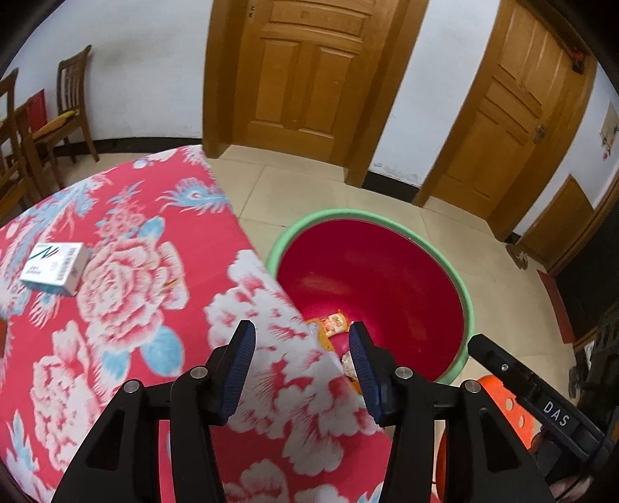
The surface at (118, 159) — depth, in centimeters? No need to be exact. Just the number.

116

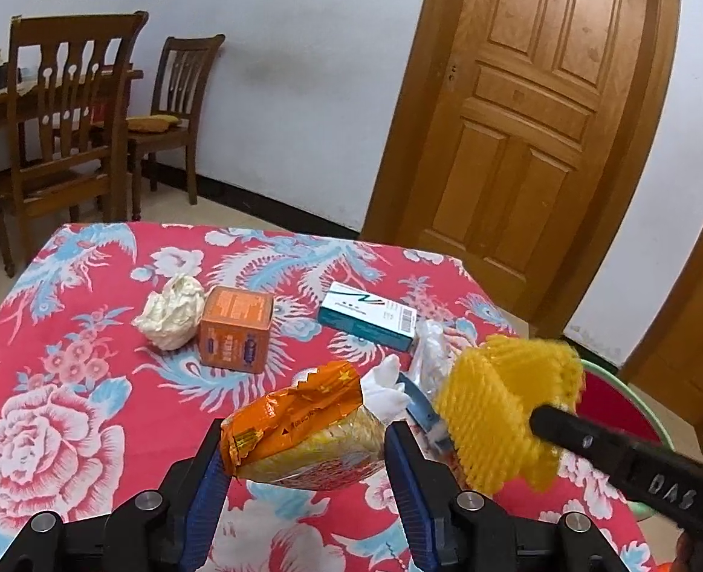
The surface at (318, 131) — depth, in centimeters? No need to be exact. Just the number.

155

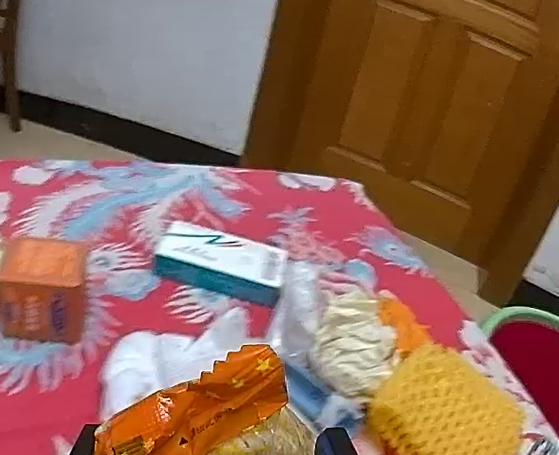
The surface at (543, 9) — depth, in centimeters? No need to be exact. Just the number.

134

